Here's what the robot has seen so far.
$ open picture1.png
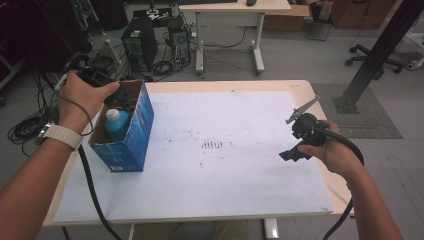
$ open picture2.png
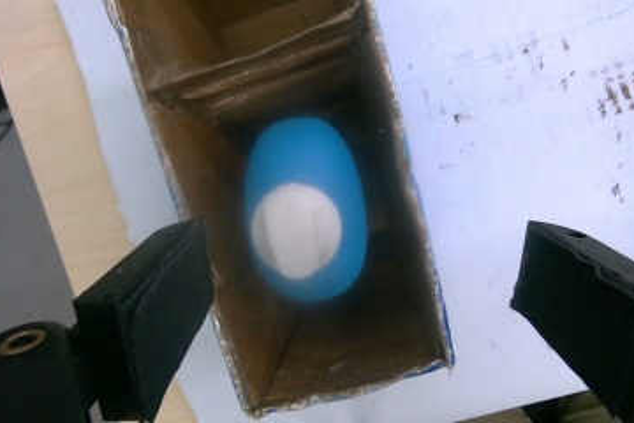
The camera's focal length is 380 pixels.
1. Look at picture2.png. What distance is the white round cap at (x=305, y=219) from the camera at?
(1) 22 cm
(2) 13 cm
2
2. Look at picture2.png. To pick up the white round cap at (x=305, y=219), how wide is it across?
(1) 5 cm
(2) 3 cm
2
